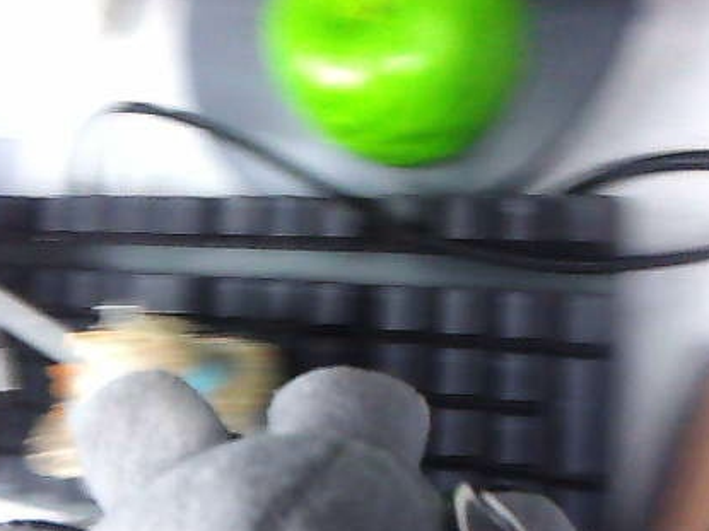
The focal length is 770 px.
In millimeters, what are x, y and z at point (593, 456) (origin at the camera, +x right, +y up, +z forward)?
(69, -55, 223)

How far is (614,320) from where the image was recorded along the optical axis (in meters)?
0.228

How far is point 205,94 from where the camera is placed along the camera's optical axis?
34.2 centimetres

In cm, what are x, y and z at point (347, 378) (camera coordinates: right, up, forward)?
(-0.1, -1.6, 11.1)

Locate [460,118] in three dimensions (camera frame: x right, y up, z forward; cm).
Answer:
(3.2, 4.5, 24.2)

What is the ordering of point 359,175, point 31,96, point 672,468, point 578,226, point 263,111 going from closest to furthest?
point 578,226, point 672,468, point 359,175, point 263,111, point 31,96

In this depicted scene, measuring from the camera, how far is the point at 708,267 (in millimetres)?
261

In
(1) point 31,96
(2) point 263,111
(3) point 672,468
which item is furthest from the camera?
(1) point 31,96

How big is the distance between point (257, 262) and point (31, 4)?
18.0 centimetres

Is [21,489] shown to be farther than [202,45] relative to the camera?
No

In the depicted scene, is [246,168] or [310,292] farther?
[246,168]

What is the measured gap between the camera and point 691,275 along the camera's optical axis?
262mm

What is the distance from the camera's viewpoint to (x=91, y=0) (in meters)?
0.361

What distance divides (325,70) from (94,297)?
0.435ft

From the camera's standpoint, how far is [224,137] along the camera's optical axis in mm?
283

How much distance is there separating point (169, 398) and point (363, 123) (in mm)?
151

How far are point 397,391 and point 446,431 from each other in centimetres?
13.5

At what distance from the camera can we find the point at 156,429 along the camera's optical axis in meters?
0.103

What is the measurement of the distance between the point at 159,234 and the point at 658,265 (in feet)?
0.570

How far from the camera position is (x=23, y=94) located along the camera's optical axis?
15.67 inches

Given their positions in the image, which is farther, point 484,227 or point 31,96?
point 31,96

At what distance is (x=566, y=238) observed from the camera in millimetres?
232

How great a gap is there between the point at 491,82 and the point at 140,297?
0.488ft
